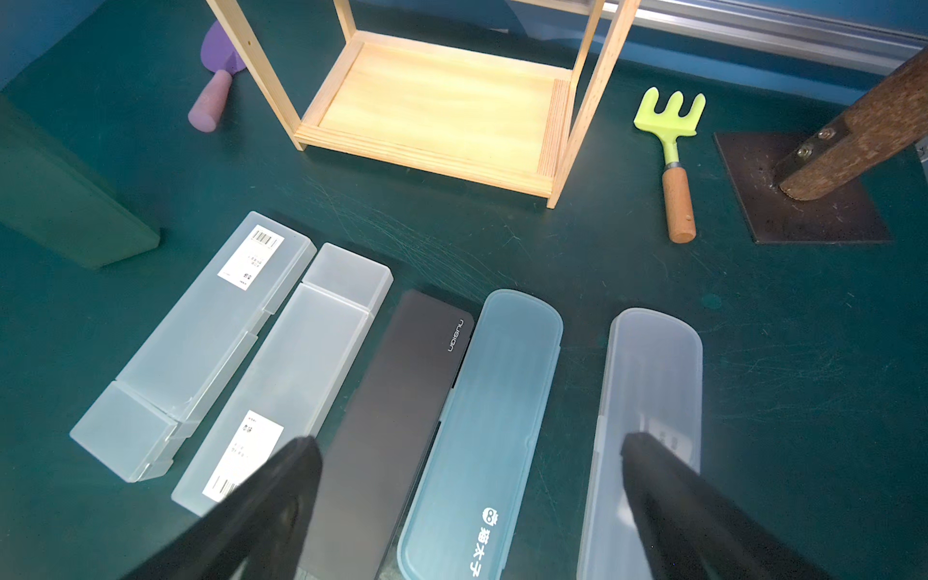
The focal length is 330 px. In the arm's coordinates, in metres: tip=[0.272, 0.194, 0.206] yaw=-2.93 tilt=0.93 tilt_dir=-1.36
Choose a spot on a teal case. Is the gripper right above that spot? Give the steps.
Teal case: at (456, 538)
Going straight down, the gripper lands at: (464, 454)
Error right in the picture ~ -0.006 m
Error up in the picture ~ -0.051 m
Picture right, in the arm's axes = (cos(yaw), sin(yaw)) = (cos(-2.93), sin(-2.93)) = (-0.978, -0.210)
Picture up, in the arm's axes = (-sin(yaw), cos(yaw)) = (0.210, -0.978)
Move = error right * picture right + error up * picture up = -0.006 * (-0.978, -0.210) + (-0.051) * (0.210, -0.978) = (-0.005, 0.051) m
New position = tip + move = (0.272, 0.194) + (-0.005, 0.051) = (0.267, 0.245) m
Distance to move = sqrt((-0.005)**2 + 0.051**2) = 0.051 m
Lined up (within 0.02 m)? 0.051 >= 0.02, so no
